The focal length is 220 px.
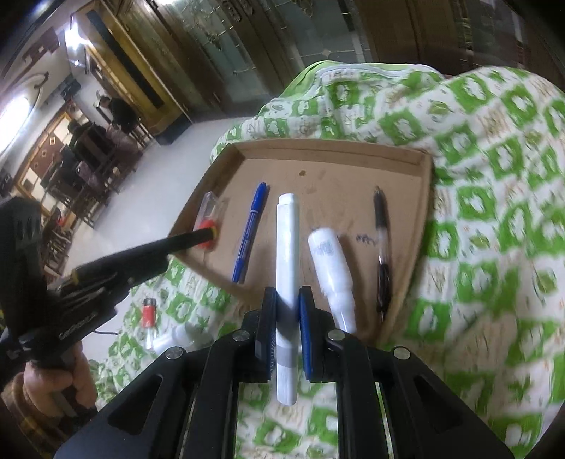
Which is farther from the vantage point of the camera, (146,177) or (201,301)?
(146,177)

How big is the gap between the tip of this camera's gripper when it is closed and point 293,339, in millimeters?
29

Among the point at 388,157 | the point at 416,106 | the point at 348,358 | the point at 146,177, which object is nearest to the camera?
the point at 348,358

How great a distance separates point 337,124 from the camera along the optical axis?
0.882ft

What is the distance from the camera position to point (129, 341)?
258 mm

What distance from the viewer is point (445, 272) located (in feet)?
0.52

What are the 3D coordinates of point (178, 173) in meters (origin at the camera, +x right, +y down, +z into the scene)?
(-0.896, -0.558, 1.634)

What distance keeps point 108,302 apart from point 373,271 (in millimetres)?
212

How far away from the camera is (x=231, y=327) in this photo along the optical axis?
0.733ft

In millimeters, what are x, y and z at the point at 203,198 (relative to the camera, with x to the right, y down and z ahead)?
(-118, -59, 301)

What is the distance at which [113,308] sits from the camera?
9.5 cm

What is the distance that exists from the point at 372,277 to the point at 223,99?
198.2cm

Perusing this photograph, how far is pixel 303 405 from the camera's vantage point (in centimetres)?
15.6

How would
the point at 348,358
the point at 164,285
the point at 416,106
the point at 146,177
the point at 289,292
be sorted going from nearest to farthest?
the point at 348,358, the point at 289,292, the point at 416,106, the point at 164,285, the point at 146,177

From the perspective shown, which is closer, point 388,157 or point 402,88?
point 402,88

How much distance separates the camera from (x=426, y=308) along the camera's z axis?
0.15 meters

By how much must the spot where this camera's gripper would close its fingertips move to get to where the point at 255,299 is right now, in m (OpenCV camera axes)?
(-0.030, 0.024, 0.081)

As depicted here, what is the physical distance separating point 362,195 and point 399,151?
6.7 centimetres

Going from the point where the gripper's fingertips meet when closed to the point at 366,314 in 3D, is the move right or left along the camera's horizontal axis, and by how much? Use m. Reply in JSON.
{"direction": "right", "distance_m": 0.072}

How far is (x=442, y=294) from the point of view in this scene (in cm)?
15.3

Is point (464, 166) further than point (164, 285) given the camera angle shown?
No

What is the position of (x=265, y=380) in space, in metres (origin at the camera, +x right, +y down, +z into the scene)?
(-0.007, 0.050, 0.066)

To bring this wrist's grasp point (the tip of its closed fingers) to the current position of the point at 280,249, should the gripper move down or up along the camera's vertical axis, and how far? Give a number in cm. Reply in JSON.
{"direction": "up", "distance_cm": 3.1}

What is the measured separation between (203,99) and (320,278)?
223.1 cm

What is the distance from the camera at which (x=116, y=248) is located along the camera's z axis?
1553 mm

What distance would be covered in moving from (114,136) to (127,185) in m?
0.82

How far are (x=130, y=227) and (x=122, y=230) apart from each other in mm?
194
